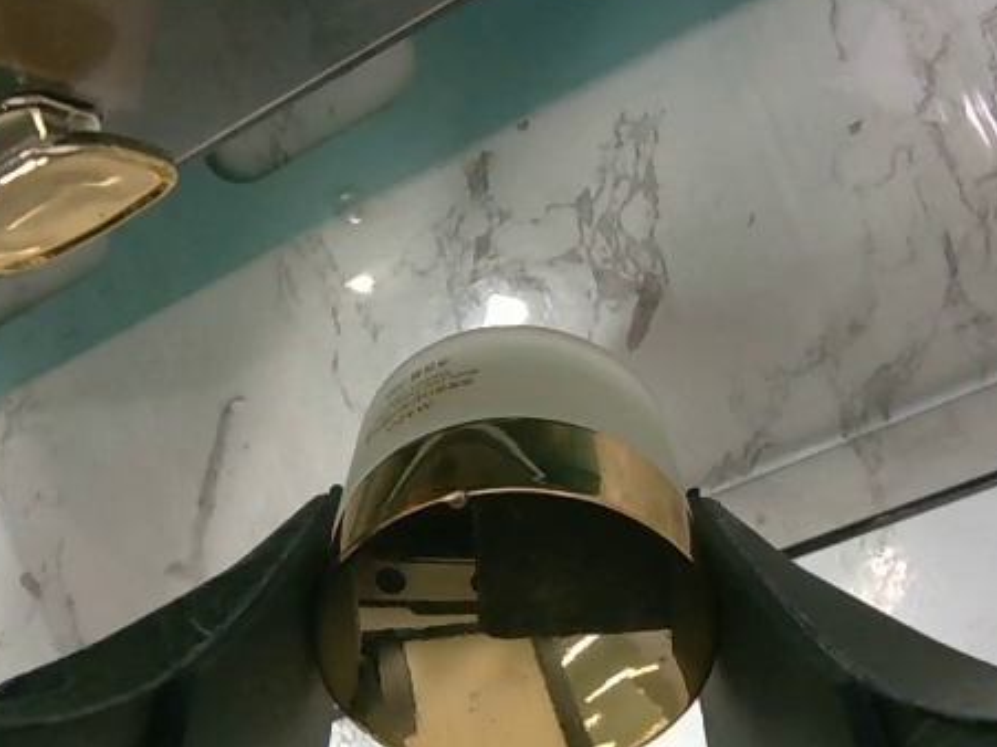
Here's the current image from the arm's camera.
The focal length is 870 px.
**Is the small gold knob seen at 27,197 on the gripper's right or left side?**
Left.

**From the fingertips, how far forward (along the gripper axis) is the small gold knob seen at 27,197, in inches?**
It's 0.7 inches.

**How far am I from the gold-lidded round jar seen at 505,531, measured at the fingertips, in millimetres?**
It measures 39 millimetres.

